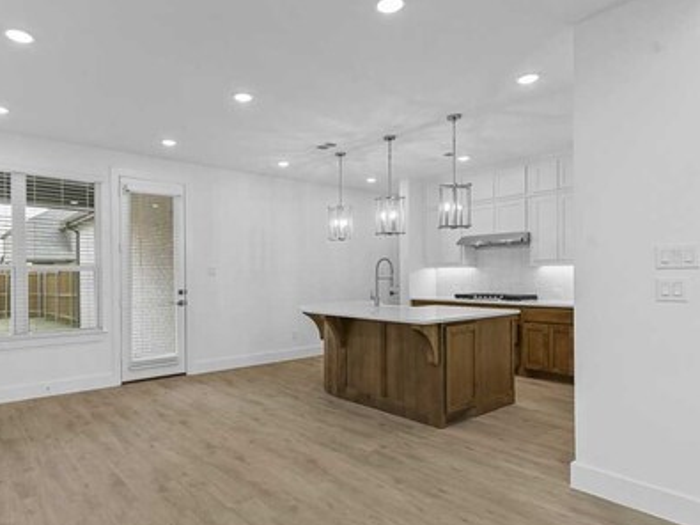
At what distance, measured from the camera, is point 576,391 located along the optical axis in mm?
2936

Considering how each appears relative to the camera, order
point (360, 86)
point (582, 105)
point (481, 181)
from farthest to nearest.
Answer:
1. point (481, 181)
2. point (360, 86)
3. point (582, 105)

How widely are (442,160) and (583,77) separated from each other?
3389mm

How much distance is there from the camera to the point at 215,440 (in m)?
3.41

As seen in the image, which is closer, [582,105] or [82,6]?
[82,6]

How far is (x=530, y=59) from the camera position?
134 inches

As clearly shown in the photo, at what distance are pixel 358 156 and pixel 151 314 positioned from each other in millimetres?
3138

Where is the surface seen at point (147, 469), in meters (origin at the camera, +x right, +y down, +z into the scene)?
(-1.31, 1.33, 2.87)

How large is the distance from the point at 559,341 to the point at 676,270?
3.36 metres

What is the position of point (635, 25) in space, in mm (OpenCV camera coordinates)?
(1438, -1213, 2704)

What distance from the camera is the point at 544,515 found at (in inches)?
99.5

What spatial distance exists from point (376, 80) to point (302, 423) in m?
2.76

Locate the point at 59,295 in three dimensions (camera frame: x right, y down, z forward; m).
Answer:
(-3.11, 0.35, 4.70)

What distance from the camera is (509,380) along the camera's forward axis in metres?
4.67

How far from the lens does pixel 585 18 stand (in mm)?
2868

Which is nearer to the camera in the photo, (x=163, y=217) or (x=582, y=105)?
(x=582, y=105)

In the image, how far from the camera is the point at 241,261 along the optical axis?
6.29 metres

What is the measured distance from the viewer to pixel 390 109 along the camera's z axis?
4.23m

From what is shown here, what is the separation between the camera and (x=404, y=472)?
2990 mm

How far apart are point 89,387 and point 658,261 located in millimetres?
5043

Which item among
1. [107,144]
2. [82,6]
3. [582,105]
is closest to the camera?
[82,6]

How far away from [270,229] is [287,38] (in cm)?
394
